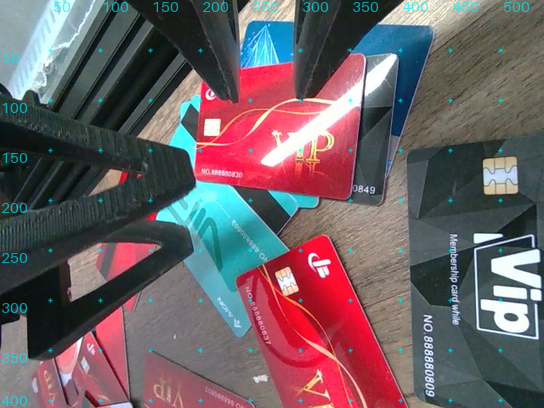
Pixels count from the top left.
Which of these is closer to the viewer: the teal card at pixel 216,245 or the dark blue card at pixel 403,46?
dark blue card
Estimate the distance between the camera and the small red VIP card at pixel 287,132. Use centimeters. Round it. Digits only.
14
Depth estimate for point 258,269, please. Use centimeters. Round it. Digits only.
15
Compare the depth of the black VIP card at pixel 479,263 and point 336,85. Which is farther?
point 336,85
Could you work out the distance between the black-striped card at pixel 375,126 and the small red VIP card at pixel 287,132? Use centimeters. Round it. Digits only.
4
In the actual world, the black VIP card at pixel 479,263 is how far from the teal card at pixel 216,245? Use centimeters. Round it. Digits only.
11
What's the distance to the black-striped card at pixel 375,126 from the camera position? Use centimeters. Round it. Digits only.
12
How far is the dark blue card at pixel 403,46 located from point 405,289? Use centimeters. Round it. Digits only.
8
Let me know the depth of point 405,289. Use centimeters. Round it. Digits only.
12
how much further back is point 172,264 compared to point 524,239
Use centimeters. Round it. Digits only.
6
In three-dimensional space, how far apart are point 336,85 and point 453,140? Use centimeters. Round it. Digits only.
5
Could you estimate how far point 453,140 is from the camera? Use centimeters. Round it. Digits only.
11
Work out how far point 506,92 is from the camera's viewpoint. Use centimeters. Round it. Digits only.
10
